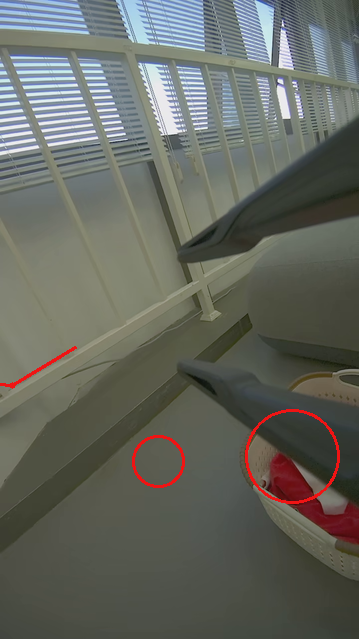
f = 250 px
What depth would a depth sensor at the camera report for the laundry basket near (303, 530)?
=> 286 mm.
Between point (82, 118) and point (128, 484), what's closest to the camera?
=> Point (128, 484).
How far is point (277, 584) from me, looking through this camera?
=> 327 mm.
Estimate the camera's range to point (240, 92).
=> 1041 mm.
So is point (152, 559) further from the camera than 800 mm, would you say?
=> Nope.
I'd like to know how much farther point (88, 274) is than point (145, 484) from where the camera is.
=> 414 mm.
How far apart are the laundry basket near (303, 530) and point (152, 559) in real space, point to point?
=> 281 mm.
